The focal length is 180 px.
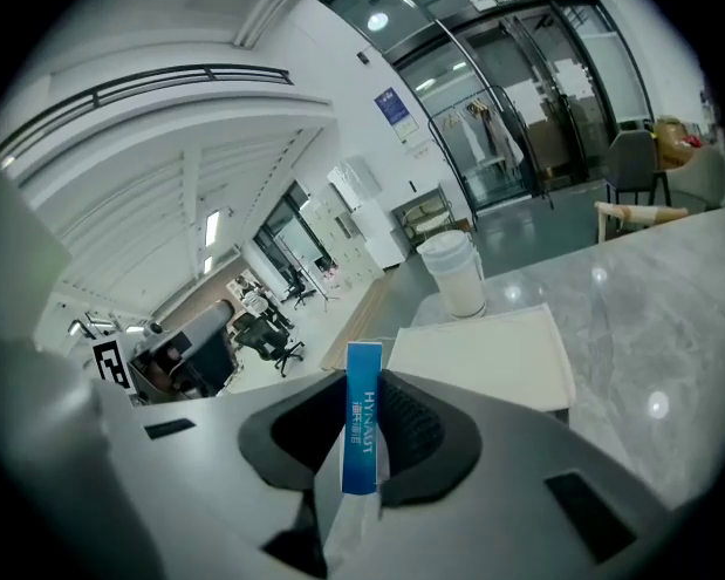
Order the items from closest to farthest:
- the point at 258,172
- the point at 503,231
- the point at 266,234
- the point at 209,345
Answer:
the point at 209,345 → the point at 503,231 → the point at 258,172 → the point at 266,234

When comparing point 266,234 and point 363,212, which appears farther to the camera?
point 266,234

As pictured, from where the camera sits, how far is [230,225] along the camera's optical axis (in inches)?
146.14

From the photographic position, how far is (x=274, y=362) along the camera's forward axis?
301.5 centimetres

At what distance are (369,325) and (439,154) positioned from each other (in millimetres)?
2312

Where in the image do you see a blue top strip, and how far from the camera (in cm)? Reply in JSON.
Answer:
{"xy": [361, 415], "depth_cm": 9.9}

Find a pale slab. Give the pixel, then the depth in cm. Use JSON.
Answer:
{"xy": [486, 357], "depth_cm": 19.8}

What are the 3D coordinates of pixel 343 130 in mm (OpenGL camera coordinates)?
(-272, 2314, -2048)

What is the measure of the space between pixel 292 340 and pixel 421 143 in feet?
12.431

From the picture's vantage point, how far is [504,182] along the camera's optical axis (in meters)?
1.848

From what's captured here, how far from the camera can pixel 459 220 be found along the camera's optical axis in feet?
7.330

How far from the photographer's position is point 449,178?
1.948 meters

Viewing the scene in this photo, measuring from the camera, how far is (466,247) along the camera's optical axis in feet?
0.853

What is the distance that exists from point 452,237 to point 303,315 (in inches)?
162.63

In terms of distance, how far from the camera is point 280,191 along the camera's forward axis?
333.6cm

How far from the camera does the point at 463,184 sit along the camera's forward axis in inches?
79.10

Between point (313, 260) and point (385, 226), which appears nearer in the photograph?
point (385, 226)

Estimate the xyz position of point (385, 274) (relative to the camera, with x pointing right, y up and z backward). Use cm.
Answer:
(39.3, 25.6, -295.0)

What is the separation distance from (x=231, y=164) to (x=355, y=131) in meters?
1.820
